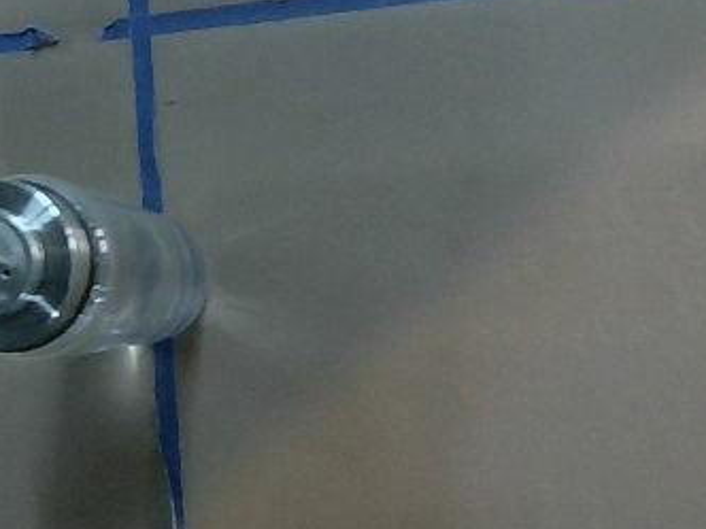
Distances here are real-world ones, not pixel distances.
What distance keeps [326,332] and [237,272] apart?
48 millimetres

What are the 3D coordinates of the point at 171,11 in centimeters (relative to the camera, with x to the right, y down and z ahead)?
(-8.5, -11.8, 44.8)

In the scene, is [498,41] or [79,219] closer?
[79,219]

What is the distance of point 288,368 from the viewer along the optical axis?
17.41 inches

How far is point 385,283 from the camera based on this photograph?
441 millimetres

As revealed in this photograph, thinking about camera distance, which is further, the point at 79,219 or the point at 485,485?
the point at 485,485

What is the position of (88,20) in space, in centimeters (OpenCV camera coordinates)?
(-12.4, -11.5, 44.9)

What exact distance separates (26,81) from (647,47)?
28.2 cm

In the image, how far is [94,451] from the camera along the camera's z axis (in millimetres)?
444

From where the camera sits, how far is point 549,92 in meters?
0.441

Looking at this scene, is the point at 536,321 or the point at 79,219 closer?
the point at 79,219

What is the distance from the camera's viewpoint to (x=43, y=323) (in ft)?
0.930

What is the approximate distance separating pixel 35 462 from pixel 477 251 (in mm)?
222

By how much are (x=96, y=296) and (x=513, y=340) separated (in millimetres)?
204

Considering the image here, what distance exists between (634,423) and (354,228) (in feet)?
0.477

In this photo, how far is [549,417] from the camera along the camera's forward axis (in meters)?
0.438

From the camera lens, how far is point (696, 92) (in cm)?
43.9

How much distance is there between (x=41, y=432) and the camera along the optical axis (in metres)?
0.445

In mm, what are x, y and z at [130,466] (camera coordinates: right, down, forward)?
(-101, 92, 444)

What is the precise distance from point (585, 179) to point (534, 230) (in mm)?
31

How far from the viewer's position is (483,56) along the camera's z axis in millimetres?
442
